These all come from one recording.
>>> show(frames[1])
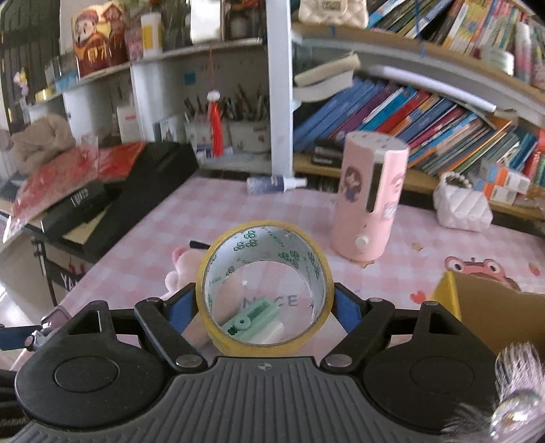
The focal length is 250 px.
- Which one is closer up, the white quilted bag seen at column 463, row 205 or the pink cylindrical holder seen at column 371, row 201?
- the pink cylindrical holder
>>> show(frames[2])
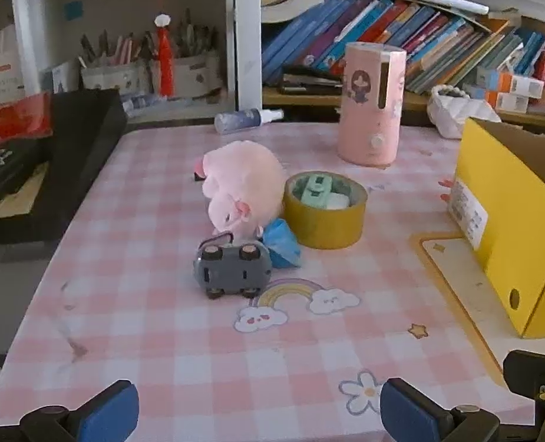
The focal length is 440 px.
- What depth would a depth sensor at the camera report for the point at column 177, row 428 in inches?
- ~9.7 inches
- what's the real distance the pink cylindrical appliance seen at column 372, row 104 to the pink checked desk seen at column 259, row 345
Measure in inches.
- ~14.5 inches
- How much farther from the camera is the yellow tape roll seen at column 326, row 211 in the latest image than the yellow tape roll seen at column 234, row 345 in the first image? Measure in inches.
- 11.7 inches
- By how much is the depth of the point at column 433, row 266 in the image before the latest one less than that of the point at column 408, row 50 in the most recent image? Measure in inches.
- 18.4 inches
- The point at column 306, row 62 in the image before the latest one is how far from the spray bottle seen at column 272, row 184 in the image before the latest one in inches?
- ~15.1 inches
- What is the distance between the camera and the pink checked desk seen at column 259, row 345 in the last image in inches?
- ~12.2 inches
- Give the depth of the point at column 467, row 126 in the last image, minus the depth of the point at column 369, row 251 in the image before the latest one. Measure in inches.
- 4.5 inches
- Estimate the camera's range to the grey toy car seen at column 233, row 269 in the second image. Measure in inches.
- ~13.6 inches
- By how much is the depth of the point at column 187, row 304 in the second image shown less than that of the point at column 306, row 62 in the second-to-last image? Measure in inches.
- 8.9 inches
